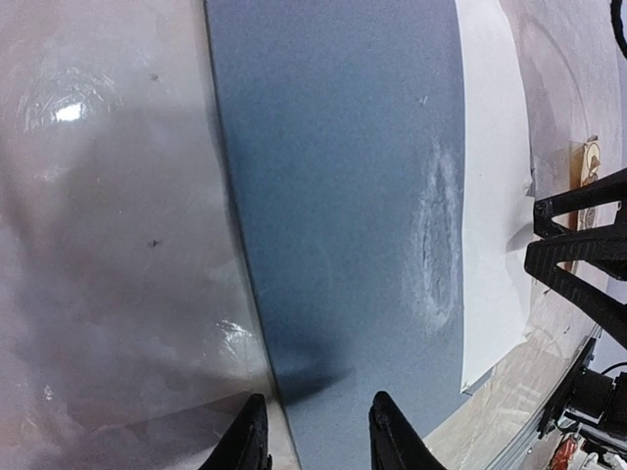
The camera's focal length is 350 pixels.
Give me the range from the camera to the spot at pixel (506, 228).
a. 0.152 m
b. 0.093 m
a
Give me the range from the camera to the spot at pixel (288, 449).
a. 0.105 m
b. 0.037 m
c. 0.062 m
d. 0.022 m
a
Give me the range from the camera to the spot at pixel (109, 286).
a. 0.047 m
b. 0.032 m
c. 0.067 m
c
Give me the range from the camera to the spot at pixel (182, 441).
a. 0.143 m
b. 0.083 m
b
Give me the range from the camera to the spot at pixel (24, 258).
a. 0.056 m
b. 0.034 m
a
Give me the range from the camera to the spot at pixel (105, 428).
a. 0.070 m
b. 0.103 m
a
